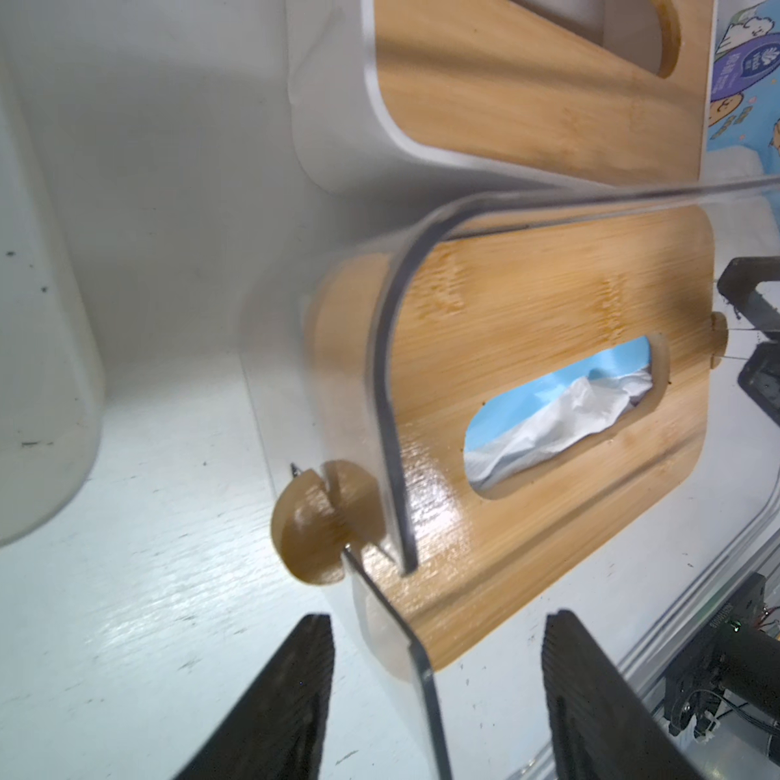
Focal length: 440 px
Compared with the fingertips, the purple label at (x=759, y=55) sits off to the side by 19 cm right.
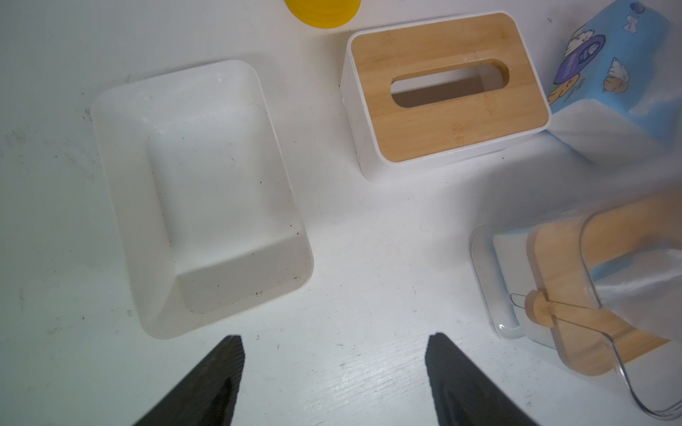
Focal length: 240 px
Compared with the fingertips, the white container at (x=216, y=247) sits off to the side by 11 cm left.
